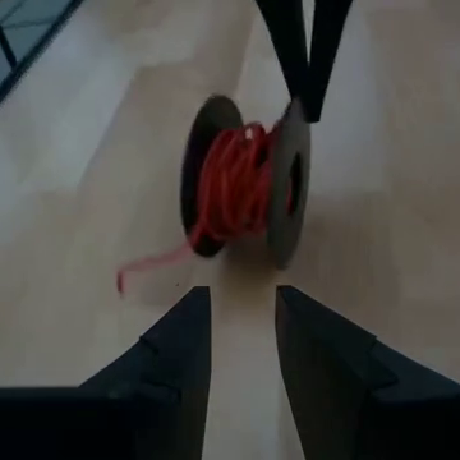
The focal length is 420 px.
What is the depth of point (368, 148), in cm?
21.4
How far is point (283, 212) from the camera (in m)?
0.158
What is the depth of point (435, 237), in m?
0.173
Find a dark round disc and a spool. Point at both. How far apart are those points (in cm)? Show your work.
Dark round disc: pixel (291, 145), depth: about 15.4 cm
Spool: pixel (285, 215), depth: about 16.2 cm
Difference across the image: about 2.6 cm
Depth difference = 16.2 - 15.4 = 0.8 cm
Distance = sqrt(difference across the image^2 + depth difference^2) = sqrt(2.6^2 + 0.8^2) = 2.7 cm
